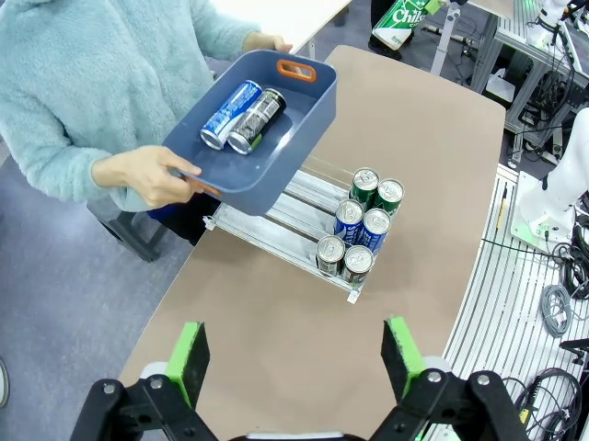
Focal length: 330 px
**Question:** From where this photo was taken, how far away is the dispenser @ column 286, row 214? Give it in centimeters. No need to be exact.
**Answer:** 75cm

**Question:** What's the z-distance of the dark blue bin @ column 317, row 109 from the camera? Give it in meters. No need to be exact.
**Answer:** 0.49m

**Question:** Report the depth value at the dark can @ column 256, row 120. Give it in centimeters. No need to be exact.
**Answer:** 53cm

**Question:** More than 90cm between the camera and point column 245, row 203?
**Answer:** Nope

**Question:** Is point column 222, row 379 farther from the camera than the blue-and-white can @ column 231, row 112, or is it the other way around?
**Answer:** Point column 222, row 379

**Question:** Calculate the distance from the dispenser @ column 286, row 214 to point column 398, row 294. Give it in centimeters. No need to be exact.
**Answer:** 30cm

